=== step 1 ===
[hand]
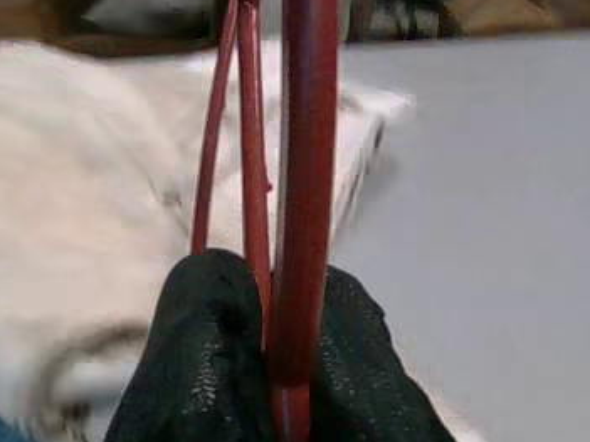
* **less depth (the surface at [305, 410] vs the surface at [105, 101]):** The surface at [305, 410].
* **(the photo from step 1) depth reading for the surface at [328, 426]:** 63 mm.
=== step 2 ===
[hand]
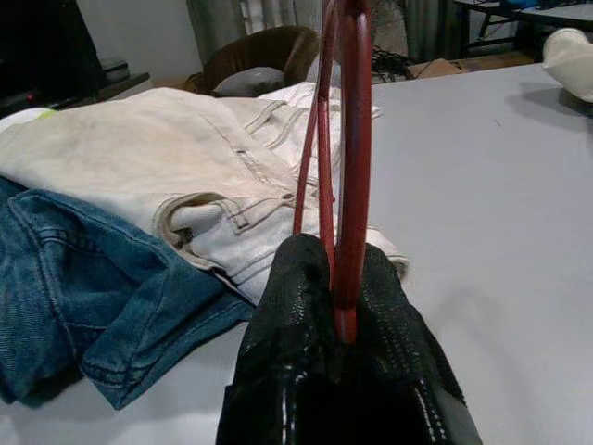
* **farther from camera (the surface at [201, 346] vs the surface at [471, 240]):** The surface at [471, 240].
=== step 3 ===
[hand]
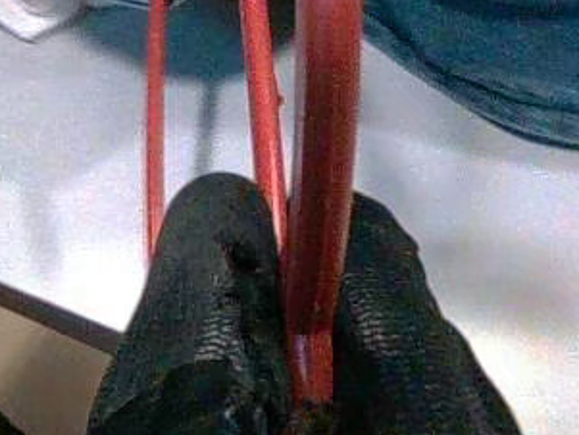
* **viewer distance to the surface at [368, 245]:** 77 mm.
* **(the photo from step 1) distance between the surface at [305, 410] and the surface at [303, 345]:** 7 mm.
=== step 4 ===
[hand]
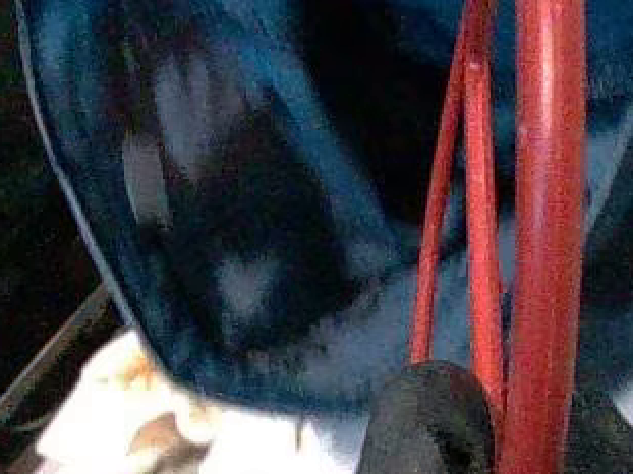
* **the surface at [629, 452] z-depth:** 71 mm.
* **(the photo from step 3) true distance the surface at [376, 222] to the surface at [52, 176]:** 165 mm.
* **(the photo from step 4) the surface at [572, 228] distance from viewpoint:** 56 mm.
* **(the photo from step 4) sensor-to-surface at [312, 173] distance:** 269 mm.
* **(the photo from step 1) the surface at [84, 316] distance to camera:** 198 mm.
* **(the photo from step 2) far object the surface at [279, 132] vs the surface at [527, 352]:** The surface at [279, 132].
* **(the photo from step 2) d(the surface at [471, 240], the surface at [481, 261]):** 23 mm.
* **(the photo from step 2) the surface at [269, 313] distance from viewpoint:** 66 mm.
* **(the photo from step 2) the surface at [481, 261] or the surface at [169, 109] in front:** The surface at [481, 261].
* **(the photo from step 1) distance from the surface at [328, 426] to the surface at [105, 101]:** 314 mm.
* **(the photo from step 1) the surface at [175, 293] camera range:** 79 mm.
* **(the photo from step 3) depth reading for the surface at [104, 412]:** 65 mm.
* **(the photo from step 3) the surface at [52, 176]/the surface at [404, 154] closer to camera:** The surface at [404, 154].
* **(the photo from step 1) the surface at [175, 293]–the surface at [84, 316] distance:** 131 mm.
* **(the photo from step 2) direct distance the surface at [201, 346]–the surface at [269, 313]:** 173 mm.
